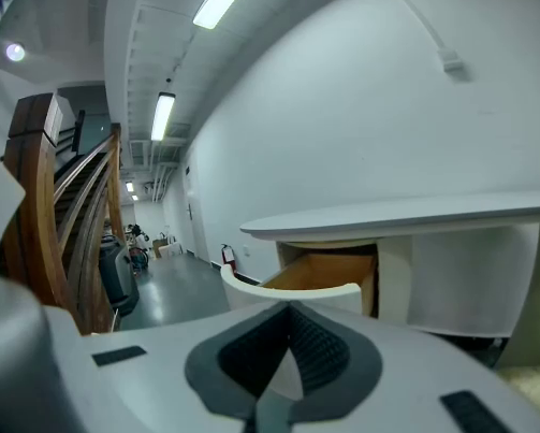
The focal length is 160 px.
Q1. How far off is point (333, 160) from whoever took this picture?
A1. 795 millimeters.

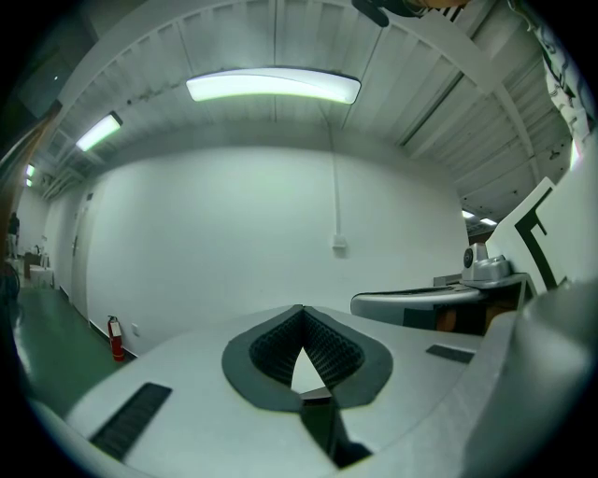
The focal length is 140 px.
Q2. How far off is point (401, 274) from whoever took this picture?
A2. 1010 millimeters.

